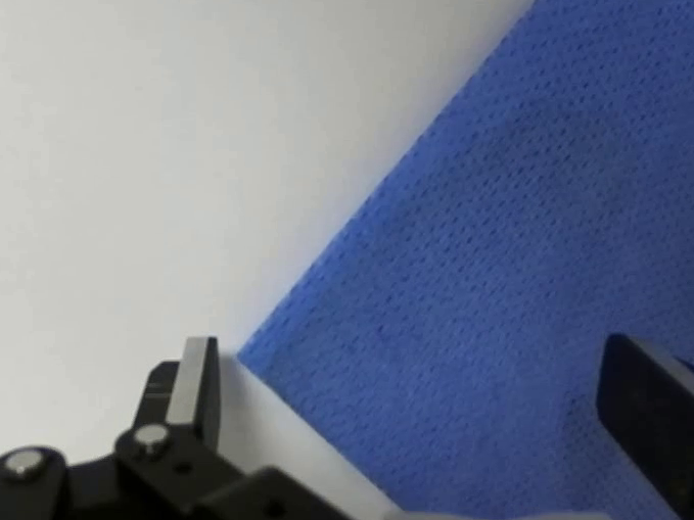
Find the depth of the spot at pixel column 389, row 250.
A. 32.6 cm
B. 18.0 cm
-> B. 18.0 cm
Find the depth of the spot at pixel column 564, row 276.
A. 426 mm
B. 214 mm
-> B. 214 mm
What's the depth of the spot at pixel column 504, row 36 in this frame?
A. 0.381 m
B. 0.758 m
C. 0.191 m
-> C. 0.191 m
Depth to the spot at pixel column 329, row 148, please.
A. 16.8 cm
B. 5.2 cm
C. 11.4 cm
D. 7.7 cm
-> A. 16.8 cm
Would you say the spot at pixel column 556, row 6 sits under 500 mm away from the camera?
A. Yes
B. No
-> A. Yes
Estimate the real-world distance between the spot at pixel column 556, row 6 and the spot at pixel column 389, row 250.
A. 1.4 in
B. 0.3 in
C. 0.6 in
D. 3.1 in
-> D. 3.1 in
